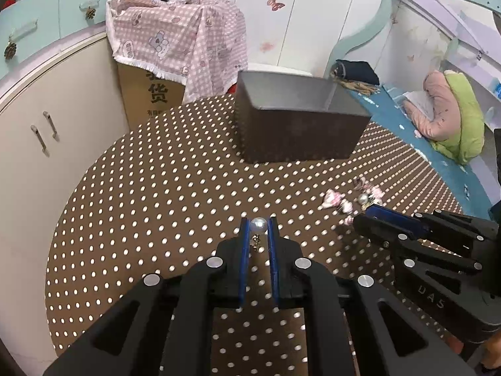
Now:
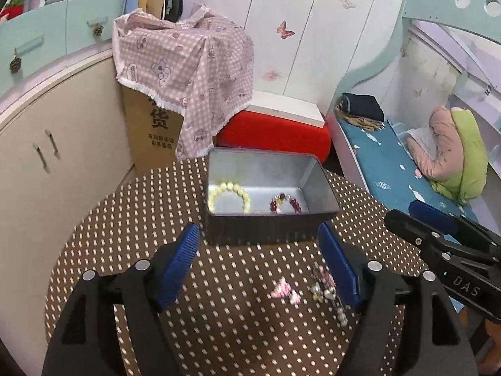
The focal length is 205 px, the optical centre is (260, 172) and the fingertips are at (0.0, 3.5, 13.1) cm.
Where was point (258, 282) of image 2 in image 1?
[305, 194]
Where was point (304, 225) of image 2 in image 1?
[342, 134]
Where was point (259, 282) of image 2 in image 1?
[306, 194]
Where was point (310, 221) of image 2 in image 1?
[348, 126]
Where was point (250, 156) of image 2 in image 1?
[282, 77]
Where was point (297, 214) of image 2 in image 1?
[339, 113]
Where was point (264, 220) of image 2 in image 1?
[308, 124]
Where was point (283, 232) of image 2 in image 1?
[321, 147]
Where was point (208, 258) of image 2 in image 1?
[248, 174]
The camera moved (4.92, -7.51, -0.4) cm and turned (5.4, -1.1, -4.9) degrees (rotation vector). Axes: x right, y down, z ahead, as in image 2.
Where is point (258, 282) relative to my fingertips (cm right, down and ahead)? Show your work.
In image 1: (305, 194)
Lens distortion: too large to triangulate
Depth by eye: about 20.2 cm
Right of the camera: about -0.2 cm
Down from the camera: about 12.0 cm
Offset = (right, down, depth) - fingertips = (-0.2, 12.0, 20.2) - (0.0, 3.5, 13.1) = (-0.2, 8.5, 7.1) cm
Is that point where the fingertips would close? no
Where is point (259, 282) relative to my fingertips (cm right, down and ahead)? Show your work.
In image 1: (306, 194)
Lens distortion: too large to triangulate
Depth by eye: about 20.1 cm
Right of the camera: about -0.1 cm
Down from the camera: about 12.0 cm
Offset = (right, down, depth) - fingertips = (-0.1, 12.0, 20.1) - (0.0, 3.5, 13.1) = (-0.1, 8.5, 7.0) cm
Is that point where the fingertips would close? no
